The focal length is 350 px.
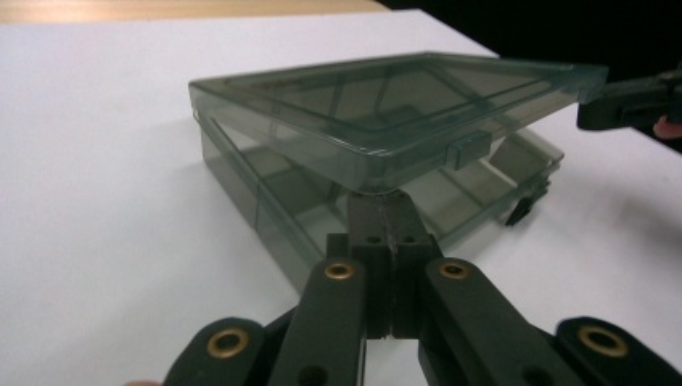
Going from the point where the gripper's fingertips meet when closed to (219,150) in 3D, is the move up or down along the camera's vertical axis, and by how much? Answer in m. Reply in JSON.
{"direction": "up", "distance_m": 0.029}

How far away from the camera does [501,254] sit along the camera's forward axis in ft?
0.69

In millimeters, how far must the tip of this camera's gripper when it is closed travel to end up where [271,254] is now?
75

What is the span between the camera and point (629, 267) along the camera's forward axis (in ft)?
0.77

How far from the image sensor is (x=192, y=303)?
0.478 ft

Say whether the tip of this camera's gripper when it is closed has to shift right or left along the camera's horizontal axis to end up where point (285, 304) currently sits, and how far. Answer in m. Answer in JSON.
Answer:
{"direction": "left", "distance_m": 0.034}

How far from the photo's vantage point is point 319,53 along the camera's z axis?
1.140 feet

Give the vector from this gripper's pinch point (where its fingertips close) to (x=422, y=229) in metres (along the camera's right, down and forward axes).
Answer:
(0.009, 0.001, -0.031)

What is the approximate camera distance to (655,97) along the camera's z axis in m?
0.19

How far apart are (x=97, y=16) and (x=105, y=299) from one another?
0.32 m

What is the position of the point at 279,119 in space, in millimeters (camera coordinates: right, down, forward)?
(-19, -23, 107)

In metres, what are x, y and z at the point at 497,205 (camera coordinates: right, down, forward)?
(0.082, 0.006, 0.182)

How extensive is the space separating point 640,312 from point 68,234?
1.015ft

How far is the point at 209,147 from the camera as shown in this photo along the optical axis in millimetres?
184

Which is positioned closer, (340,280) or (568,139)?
(340,280)

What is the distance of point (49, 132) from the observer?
0.19 metres

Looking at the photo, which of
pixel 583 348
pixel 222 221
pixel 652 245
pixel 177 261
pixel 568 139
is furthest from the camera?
pixel 568 139

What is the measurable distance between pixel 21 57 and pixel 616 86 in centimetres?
37.7

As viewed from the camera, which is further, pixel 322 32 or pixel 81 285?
pixel 322 32

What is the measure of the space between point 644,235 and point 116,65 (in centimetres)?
41.2

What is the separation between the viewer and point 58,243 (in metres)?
0.15

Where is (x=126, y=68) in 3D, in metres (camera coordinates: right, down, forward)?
(-0.155, -0.090, 0.249)

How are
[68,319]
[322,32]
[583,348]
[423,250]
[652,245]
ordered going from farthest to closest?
[322,32]
[652,245]
[68,319]
[423,250]
[583,348]

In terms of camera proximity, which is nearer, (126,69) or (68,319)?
(68,319)

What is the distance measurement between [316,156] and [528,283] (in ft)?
0.55

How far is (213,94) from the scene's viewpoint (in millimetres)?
160

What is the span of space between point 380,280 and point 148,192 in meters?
0.15
